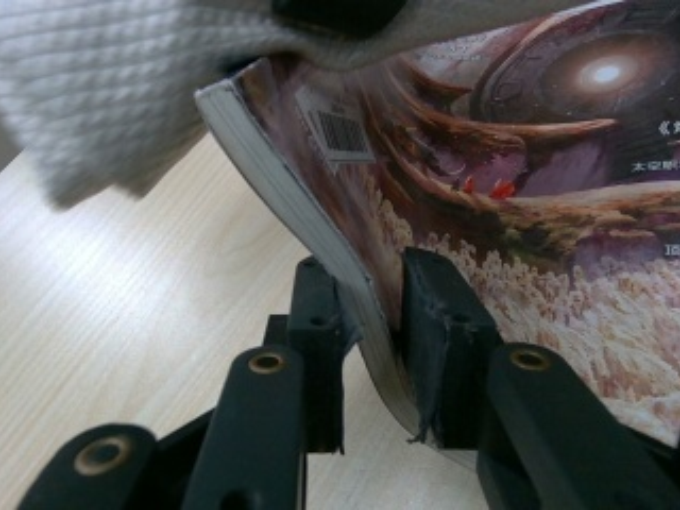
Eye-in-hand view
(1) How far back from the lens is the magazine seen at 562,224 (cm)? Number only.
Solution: 15.4
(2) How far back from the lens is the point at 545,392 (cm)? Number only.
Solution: 6.2
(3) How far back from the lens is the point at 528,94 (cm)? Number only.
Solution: 18.4
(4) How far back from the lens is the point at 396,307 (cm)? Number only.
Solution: 9.6
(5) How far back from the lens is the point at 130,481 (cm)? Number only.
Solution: 5.1
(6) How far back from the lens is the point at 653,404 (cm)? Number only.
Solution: 11.6
